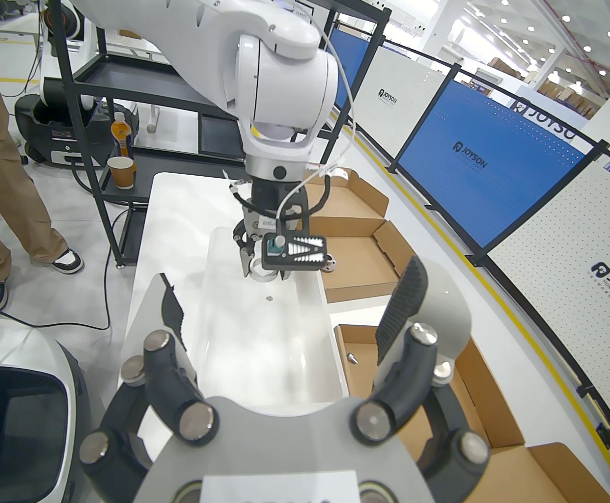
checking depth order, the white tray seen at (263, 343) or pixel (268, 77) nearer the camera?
pixel (268, 77)
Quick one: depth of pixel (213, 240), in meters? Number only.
0.439
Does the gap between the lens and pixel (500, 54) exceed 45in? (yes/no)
yes
